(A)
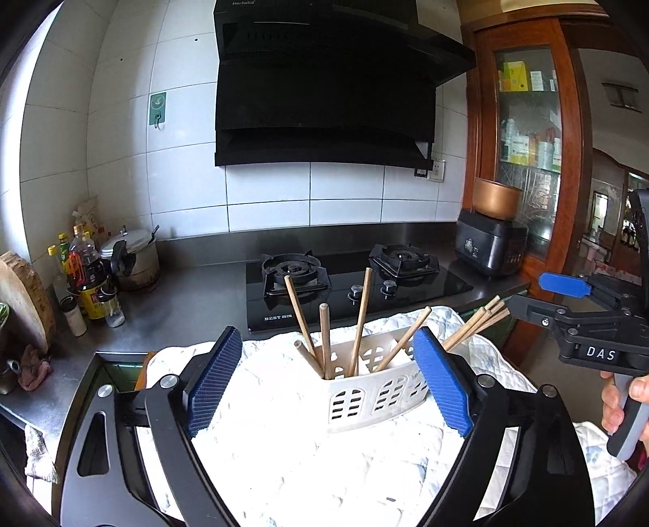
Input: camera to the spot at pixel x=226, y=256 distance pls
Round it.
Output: 95 cm
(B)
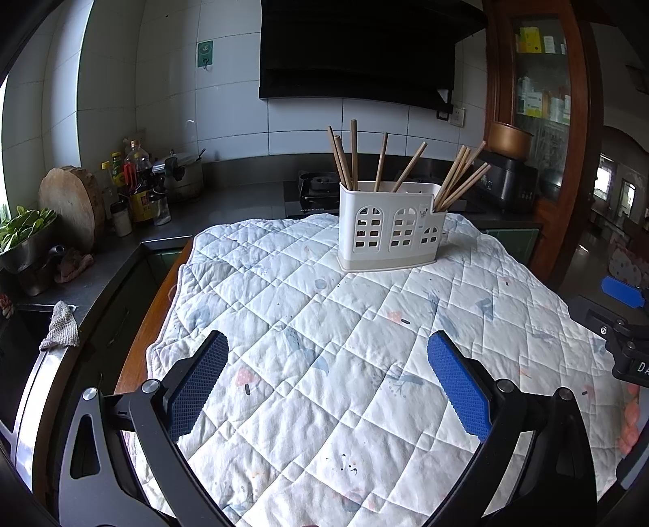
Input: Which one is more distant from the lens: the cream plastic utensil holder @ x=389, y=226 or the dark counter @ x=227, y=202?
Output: the dark counter
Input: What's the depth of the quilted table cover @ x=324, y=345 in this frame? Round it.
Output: 30 cm
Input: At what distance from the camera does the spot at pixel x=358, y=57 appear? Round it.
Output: 78 cm
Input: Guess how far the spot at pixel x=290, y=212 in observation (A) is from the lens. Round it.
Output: 99 cm
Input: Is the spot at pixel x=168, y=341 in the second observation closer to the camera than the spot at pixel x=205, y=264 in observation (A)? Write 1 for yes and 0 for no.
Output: 1
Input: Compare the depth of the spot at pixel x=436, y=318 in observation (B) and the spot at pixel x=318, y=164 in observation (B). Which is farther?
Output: the spot at pixel x=318, y=164 in observation (B)
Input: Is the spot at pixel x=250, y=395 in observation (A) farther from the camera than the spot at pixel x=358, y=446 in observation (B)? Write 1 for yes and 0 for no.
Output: 1
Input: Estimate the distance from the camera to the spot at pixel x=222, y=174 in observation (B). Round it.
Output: 101 cm
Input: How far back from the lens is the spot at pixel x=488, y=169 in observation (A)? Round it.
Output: 104 cm
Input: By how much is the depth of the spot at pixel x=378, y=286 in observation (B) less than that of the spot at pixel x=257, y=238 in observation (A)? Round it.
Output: 57 cm
